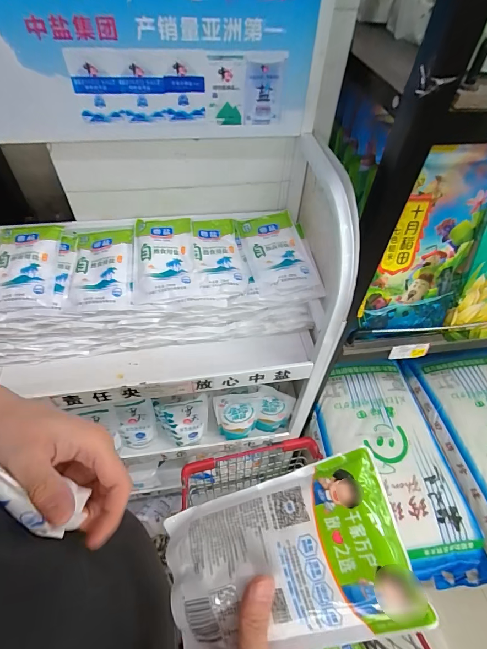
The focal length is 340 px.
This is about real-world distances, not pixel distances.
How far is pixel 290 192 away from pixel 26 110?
0.442 m

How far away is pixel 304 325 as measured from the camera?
2.209 feet

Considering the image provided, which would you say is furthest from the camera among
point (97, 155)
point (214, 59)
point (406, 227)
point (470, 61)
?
point (406, 227)

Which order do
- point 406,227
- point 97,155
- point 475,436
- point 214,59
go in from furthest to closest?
point 475,436 → point 406,227 → point 97,155 → point 214,59

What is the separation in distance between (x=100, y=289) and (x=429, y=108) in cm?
51.9

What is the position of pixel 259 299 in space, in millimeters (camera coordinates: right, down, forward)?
(28, -44, 603)

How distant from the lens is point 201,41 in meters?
0.457

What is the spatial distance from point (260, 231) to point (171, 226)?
0.169 meters

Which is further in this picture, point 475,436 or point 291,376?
point 475,436

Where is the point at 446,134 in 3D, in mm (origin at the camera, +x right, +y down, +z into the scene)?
(249, -233, 422)

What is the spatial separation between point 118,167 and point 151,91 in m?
0.138

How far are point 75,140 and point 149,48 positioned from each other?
17.5 centimetres

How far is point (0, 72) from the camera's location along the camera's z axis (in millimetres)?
451

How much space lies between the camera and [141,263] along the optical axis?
59.4 centimetres

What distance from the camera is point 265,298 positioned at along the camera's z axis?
60.6 centimetres

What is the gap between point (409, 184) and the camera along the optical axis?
1.536 ft

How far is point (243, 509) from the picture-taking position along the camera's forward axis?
0.282m

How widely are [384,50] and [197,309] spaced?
52.7 centimetres

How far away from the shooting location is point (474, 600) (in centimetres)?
154.9

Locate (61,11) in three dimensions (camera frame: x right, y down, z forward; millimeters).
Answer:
(-221, -380, 418)

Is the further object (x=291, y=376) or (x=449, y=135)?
(x=291, y=376)

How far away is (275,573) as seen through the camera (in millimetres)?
255

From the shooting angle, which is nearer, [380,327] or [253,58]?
[253,58]
